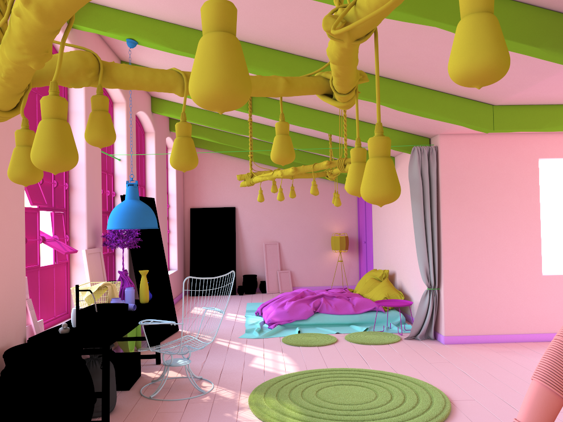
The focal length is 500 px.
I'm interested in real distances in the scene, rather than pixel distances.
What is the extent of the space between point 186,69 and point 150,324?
3.66 meters

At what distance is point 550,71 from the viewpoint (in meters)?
4.28

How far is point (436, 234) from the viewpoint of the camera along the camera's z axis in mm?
7054

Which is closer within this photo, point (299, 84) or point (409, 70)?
point (299, 84)

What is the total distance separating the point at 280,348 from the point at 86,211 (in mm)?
3170

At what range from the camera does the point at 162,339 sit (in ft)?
24.6

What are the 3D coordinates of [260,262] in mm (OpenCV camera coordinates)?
(-540, 1330, 12937)

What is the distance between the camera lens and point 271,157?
204 centimetres

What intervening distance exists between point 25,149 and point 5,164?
2708 mm

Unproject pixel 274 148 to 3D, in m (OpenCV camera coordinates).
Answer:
(-0.03, -0.25, 2.03)

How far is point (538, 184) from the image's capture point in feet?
23.4

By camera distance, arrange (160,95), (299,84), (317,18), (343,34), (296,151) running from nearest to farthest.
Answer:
(343,34) → (299,84) → (317,18) → (160,95) → (296,151)

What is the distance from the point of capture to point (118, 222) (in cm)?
503

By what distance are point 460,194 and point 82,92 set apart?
200 inches

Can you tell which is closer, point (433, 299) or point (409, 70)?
point (409, 70)

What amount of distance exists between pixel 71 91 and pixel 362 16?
17.4 feet

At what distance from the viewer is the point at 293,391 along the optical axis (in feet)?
16.4

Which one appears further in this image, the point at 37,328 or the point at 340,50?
the point at 37,328

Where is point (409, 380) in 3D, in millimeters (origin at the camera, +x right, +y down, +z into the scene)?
(1341, 1775, 5251)

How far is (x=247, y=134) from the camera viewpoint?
9317 mm

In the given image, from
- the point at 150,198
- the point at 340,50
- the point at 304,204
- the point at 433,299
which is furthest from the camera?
the point at 304,204

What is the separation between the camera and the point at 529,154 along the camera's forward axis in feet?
23.4

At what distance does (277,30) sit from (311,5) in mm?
733
